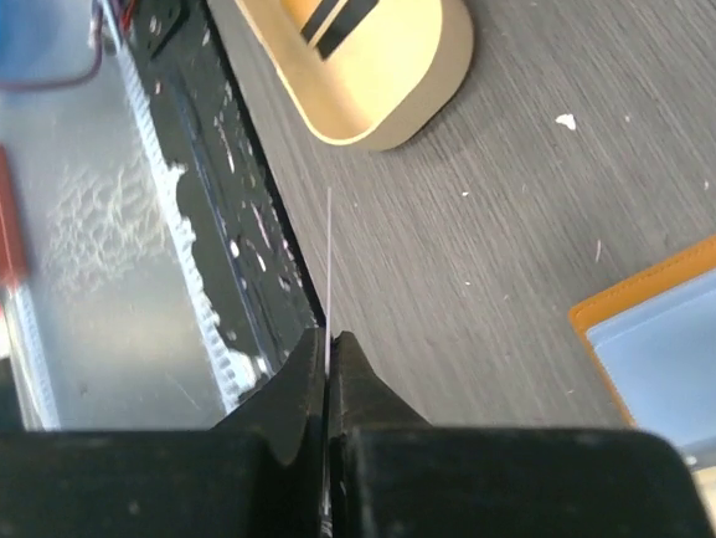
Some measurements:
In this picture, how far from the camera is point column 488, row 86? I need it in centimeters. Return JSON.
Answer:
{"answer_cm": 29.3}
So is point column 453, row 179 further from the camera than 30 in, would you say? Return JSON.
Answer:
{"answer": false}
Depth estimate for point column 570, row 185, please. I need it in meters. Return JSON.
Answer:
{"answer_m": 0.267}
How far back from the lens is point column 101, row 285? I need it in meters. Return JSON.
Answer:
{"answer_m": 0.565}
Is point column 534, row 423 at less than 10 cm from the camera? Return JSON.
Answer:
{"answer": false}
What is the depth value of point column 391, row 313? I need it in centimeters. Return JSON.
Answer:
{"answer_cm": 33.5}
